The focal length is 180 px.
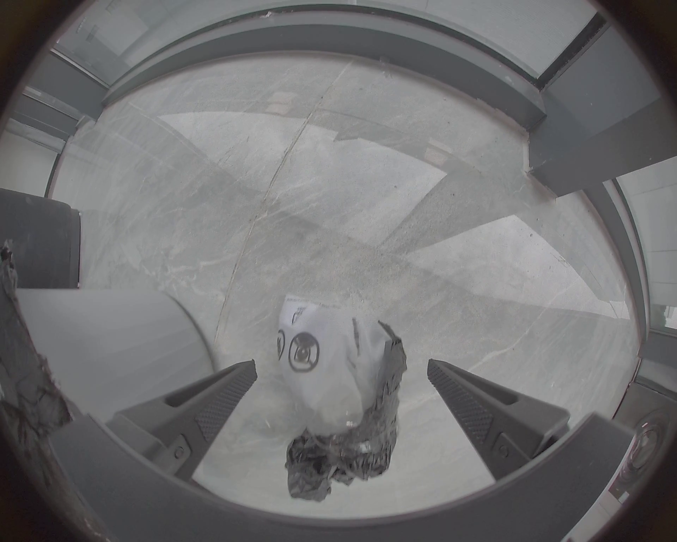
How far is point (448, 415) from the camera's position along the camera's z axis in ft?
0.52
